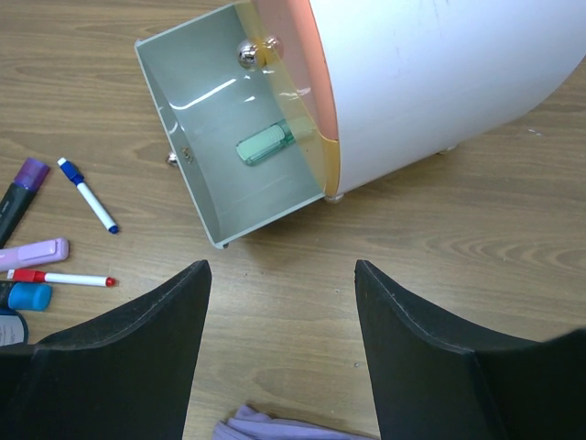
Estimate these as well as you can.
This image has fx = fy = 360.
Work out how far the spot at pixel column 93, row 226 is from the camera's viewpoint. Answer in metres. Roughly is fine.
0.39 m.

What distance separates the spot at pixel column 192, row 221 from the camera? Answer in metres. Roughly is fine.
0.38 m.

What's the range from the camera to the spot at pixel column 515, row 275? Answer in metres. Roughly is fine.
0.33 m.

What's the camera's distance to the spot at pixel column 558, row 123? Answer in metres. Roughly is fine.
0.37 m.

Could you work out the distance between the spot at pixel column 177, row 107 and the spot at pixel column 515, row 275? Answer in metres. Roughly is fine.
0.37 m.

Range to the spot at pixel column 566, row 181? Answer in metres. Roughly is fine.
0.35 m.

